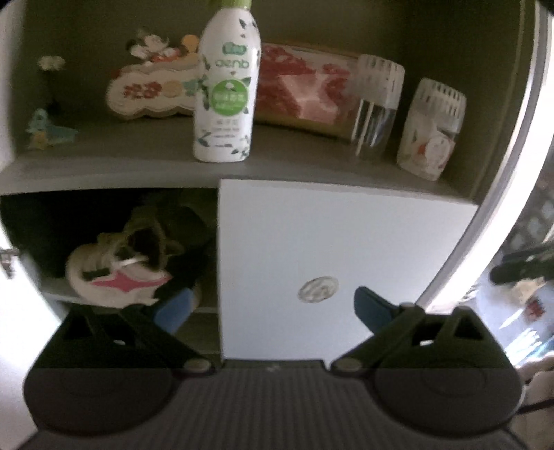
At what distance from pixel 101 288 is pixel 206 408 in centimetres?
36.0

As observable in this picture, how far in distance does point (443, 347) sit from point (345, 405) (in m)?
0.04

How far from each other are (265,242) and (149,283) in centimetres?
17.5

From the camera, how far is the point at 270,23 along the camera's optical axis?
1.155ft

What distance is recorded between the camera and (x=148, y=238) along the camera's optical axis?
34.4 centimetres

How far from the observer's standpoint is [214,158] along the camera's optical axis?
246mm

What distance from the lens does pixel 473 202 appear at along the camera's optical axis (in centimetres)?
29.8

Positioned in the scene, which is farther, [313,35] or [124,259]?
[313,35]

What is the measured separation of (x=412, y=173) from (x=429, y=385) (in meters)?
0.34

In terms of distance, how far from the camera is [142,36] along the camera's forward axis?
330mm

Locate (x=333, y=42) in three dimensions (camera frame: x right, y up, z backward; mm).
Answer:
(112, 350, -381)

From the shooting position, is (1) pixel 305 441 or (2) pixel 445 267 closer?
(1) pixel 305 441

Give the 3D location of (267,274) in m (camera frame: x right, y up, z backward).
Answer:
(-0.007, -0.053, -0.311)

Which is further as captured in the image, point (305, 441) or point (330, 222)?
point (330, 222)

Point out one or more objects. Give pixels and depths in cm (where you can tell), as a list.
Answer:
- cabinet (346, 242): 29.7 cm
- shoe (118, 277)

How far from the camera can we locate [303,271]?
0.32 metres

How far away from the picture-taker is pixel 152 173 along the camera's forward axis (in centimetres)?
22.7

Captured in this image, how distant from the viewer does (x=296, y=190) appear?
24.3 centimetres
